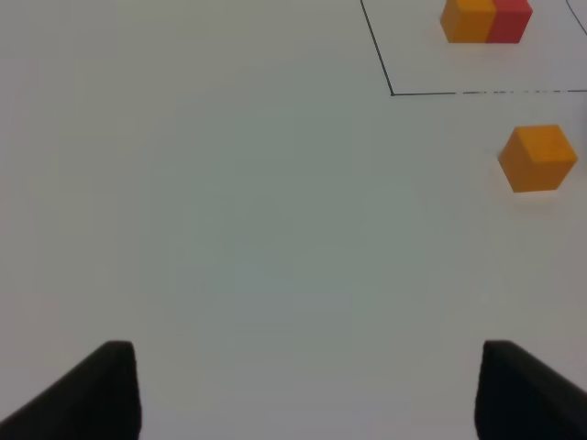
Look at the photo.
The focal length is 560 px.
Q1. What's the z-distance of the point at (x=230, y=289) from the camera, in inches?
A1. approximately 12.7 inches

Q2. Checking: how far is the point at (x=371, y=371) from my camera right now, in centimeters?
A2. approximately 29.3 centimeters

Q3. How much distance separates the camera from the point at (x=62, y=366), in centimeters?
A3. approximately 28.8 centimeters

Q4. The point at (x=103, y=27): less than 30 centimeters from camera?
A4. no

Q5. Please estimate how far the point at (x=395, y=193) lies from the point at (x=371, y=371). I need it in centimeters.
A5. approximately 13.4 centimeters

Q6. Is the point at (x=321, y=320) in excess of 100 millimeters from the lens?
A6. yes

